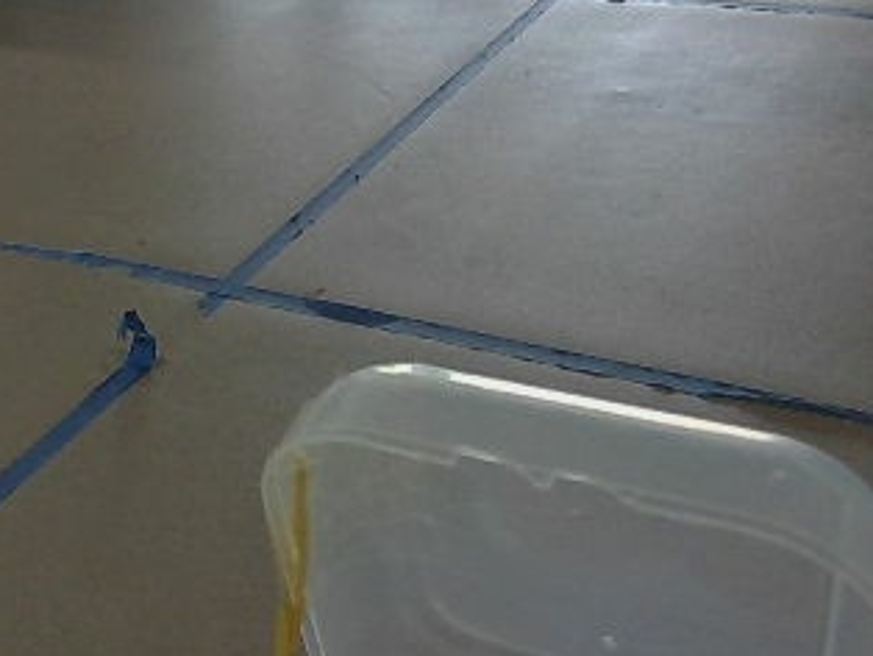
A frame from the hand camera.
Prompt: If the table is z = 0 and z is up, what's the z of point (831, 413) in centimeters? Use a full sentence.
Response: Relative to the table, the height of point (831, 413) is 0cm.

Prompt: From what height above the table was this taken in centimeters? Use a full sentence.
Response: The camera is 26cm above the table.

